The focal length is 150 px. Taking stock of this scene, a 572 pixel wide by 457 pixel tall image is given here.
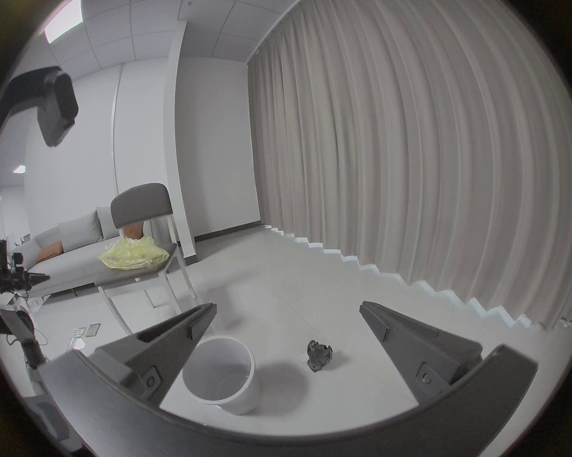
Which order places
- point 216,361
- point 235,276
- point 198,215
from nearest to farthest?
1. point 216,361
2. point 235,276
3. point 198,215

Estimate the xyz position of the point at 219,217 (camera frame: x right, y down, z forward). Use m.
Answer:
(-0.994, -0.165, 2.224)

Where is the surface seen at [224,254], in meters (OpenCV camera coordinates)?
(-0.683, 0.289, 1.640)

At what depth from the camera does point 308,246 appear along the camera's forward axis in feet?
5.411

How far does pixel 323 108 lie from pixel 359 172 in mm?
642

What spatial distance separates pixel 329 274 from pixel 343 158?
0.872 m

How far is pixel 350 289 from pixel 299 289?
33.7 centimetres

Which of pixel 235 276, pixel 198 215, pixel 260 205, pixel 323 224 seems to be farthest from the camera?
pixel 260 205

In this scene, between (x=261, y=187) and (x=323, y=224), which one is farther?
(x=261, y=187)

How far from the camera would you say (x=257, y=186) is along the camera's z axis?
2.392 metres

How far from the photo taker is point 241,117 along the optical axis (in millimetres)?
2039

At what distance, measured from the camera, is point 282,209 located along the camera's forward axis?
6.269 feet

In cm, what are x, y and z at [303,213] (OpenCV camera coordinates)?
(19.7, -16.8, 171.3)

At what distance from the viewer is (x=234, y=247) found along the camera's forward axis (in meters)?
1.821

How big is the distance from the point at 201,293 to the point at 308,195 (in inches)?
49.63

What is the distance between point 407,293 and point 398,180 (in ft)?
2.287

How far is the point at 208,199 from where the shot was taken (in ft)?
6.847

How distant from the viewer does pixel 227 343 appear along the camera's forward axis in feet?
1.394

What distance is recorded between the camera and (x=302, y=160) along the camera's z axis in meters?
1.529

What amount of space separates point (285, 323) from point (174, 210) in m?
1.370

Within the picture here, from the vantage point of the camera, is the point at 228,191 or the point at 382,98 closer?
the point at 382,98

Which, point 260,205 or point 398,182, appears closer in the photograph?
point 398,182

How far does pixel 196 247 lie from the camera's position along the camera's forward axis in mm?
1904
